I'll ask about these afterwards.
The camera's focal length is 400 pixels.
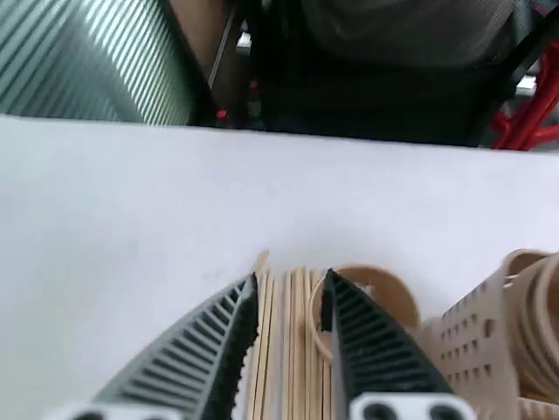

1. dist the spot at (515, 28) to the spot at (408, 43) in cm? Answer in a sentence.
I'd say 13.2 cm.
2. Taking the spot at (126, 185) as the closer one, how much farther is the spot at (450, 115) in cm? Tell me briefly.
Around 23.4 cm deeper.
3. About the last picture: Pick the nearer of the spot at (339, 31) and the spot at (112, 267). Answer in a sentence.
The closer one is the spot at (112, 267).
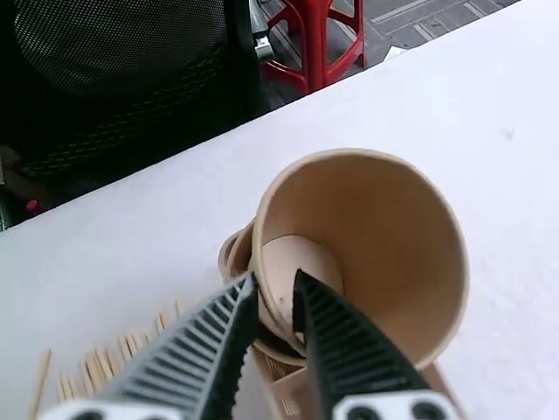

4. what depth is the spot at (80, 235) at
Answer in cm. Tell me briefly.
Roughly 38.7 cm.
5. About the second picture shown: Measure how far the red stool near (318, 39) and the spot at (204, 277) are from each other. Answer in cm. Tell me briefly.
Approximately 88.1 cm.
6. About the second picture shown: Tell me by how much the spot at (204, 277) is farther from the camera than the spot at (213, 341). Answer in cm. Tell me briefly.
About 25.9 cm further away.
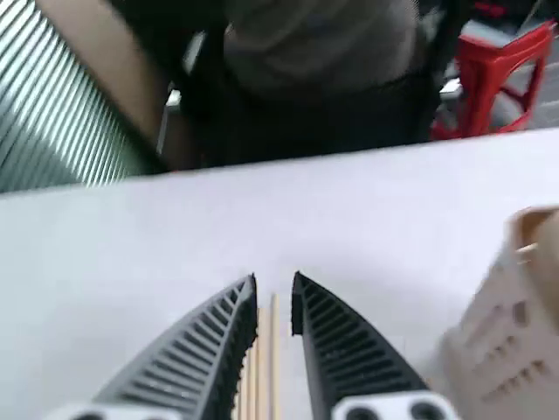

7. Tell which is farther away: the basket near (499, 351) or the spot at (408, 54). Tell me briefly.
The spot at (408, 54), by depth.
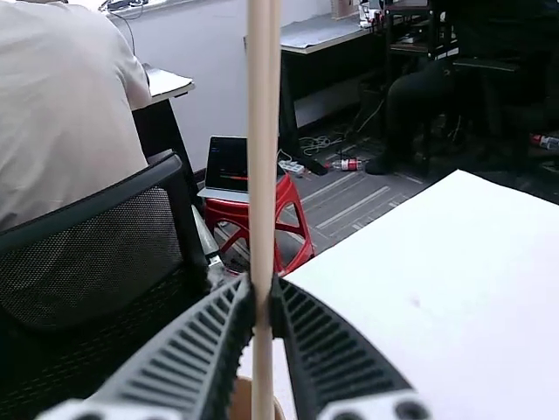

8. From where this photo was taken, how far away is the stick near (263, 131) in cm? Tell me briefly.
11.5 cm from the camera.
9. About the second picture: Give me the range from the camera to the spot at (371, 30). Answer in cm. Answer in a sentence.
It's 148.1 cm away.
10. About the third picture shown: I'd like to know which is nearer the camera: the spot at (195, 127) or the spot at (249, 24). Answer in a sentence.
The spot at (249, 24) is closer.
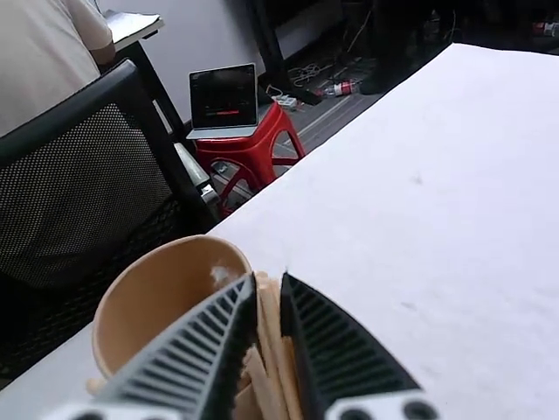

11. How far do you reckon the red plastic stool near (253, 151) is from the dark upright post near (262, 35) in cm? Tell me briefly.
Somewhere around 106.6 cm.
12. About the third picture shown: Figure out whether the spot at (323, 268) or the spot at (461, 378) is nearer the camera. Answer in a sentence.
The spot at (461, 378) is closest.
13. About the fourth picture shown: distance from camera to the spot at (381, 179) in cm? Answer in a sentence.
I'd say 194.4 cm.
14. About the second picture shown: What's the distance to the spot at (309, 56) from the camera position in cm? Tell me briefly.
Estimated at 110.7 cm.
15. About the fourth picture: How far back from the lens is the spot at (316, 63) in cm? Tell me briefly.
Roughly 216.0 cm.
